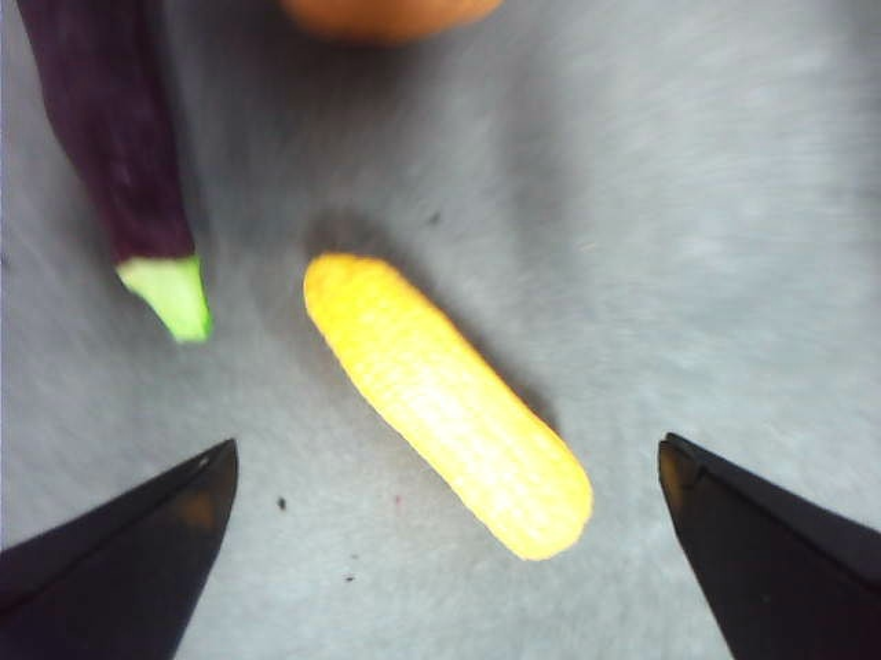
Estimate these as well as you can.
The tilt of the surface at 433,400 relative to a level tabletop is 9°.
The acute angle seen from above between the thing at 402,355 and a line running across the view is 46°.
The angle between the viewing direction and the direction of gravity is 14°.
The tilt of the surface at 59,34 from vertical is 77°.
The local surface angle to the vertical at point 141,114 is 81°.
